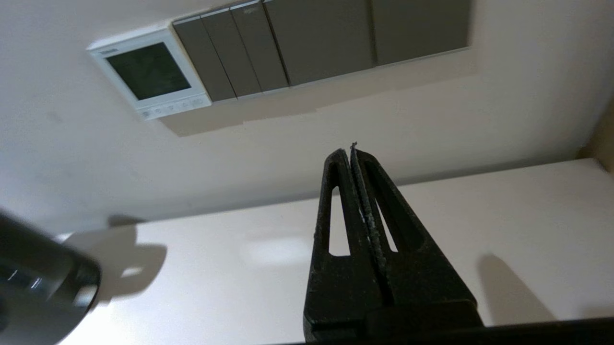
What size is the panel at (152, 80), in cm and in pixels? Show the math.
Real size ~ 8.7 cm
Edges: (128, 35), (170, 114)
Apparent size = sqrt((170 - 128)**2 + (114 - 35)**2) = 89 px
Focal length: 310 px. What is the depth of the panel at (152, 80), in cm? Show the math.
Depth = focal length * real size / apparent size = 310 * 8.7 / 89 = 30.3 cm
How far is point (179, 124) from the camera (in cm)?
37.7
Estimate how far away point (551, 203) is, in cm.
35.4
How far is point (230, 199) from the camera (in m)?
0.485
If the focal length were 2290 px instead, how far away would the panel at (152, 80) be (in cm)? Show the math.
Depth = focal length * real size / apparent size = 2290 * 8.7 / 89 = 223.9 cm
